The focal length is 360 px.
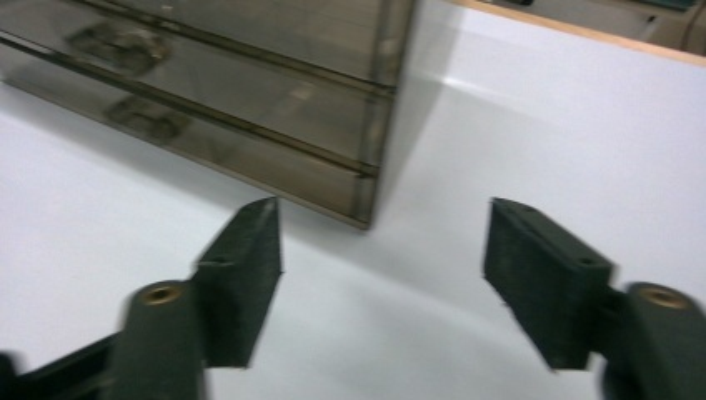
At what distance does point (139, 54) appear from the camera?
142 millimetres

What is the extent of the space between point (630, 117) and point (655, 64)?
87 millimetres

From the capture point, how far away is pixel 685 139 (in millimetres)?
220

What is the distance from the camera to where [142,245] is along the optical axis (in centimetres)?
14.9

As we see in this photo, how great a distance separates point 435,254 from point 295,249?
0.060m

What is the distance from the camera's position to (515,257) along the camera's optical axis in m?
0.086

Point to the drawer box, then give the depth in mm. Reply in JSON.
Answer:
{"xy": [250, 75], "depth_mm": 127}

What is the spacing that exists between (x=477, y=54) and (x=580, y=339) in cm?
24.2

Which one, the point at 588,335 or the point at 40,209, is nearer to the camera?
the point at 588,335

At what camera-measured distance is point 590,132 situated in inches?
8.56

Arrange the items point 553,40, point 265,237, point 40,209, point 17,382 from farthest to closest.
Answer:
point 553,40 > point 40,209 > point 265,237 > point 17,382

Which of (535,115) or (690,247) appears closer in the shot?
(690,247)

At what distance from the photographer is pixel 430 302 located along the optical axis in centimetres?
14.2

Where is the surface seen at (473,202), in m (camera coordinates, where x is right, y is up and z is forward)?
(0.059, -0.001, 0.176)

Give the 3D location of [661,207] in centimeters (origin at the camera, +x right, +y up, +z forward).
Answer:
(15.7, -0.4, 18.3)

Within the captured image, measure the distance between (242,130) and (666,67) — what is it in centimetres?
31.8

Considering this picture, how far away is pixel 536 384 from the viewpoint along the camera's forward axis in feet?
0.413

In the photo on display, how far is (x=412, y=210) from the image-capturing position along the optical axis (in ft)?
0.559
